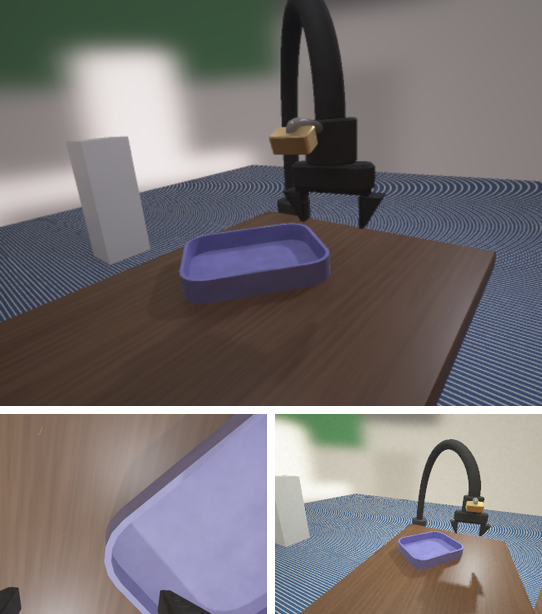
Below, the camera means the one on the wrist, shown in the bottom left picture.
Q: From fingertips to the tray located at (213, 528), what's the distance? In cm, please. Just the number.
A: 14.1
